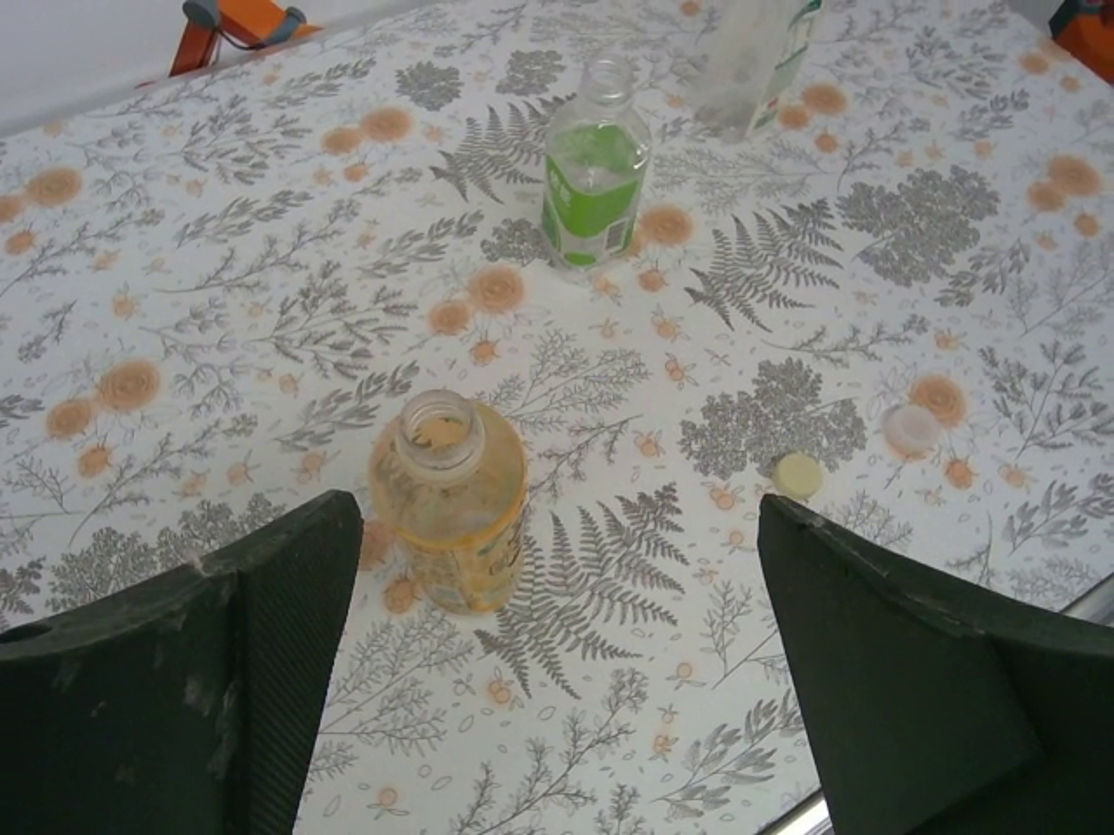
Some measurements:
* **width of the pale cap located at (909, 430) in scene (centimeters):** 3.7
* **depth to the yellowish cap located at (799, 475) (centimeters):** 44.1
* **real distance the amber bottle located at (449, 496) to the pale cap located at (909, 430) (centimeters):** 34.7
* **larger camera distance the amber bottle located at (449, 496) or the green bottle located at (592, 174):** green bottle
